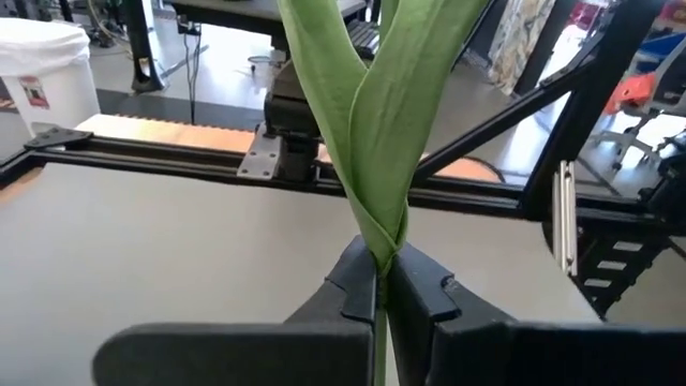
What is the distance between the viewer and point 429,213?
1.640 feet

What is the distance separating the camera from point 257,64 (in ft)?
12.105

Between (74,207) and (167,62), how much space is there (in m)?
3.401

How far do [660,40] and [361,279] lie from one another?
142.97 inches

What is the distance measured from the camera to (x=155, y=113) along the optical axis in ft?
8.210

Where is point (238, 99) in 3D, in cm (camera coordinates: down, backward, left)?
(-81.9, -291.6, 90.5)

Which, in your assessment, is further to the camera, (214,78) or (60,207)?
(214,78)

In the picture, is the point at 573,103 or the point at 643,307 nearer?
the point at 573,103

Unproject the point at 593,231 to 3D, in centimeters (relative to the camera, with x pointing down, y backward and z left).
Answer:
(5.4, -53.8, -38.7)

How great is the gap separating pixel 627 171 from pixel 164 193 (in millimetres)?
3310

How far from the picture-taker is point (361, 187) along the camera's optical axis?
0.317 feet

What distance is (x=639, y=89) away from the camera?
249.1 centimetres

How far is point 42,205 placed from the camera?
1.352ft

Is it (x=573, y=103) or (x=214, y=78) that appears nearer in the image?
(x=573, y=103)

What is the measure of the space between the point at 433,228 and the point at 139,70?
125.99 inches

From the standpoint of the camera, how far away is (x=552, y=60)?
3354 mm

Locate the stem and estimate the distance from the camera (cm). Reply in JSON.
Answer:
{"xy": [379, 254], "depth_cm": 9.0}

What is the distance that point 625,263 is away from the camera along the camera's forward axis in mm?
566
